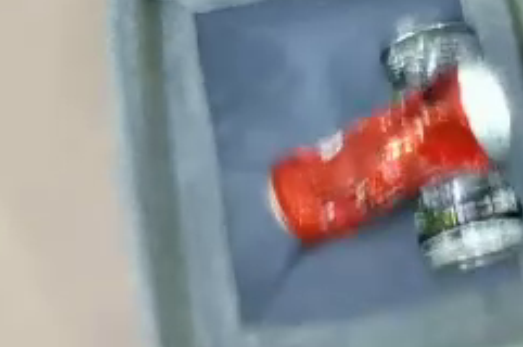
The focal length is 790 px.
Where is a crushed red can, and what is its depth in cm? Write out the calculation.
Position in the image: (450, 124)
Edges: (277, 216), (506, 102)
Apparent size = sqrt((506 - 277)^2 + (216 - 102)^2) = 256 px
Real size ≈ 13.2 cm
Distance = focal length * real size / apparent size = 790 * 13.2 / 256 = 40.7 cm
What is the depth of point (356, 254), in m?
0.443
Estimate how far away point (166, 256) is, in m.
0.401
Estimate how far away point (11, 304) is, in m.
0.455
